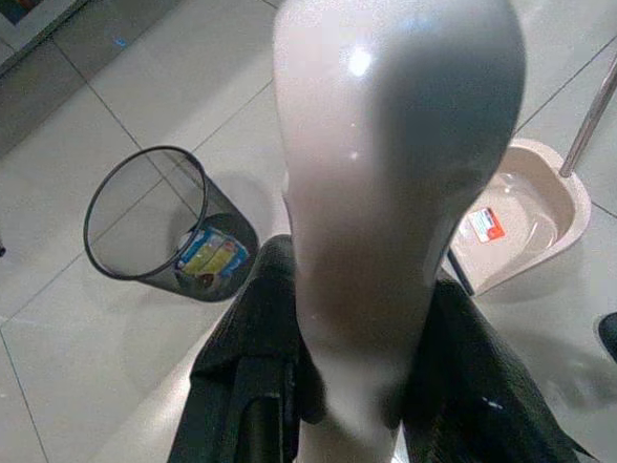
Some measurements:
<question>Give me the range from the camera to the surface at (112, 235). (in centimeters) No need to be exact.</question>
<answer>76 cm</answer>
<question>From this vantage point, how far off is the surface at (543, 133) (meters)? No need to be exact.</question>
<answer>0.76 m</answer>
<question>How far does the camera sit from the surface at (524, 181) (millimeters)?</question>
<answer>740 mm</answer>
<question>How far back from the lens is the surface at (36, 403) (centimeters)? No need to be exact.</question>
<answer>88 cm</answer>
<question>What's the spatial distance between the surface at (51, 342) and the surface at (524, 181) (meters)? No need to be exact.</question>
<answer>0.99 m</answer>
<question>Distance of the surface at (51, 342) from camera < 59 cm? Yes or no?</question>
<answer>no</answer>
